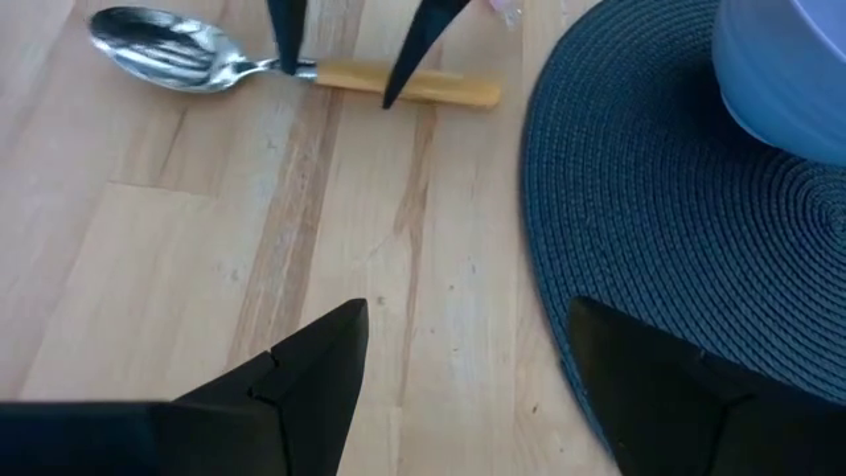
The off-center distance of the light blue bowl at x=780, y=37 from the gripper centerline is 6 in to the right.
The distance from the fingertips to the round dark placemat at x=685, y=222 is 7 in.
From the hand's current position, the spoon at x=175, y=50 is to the left.
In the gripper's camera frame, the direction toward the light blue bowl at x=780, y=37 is up.
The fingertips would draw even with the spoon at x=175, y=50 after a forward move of 4 in.
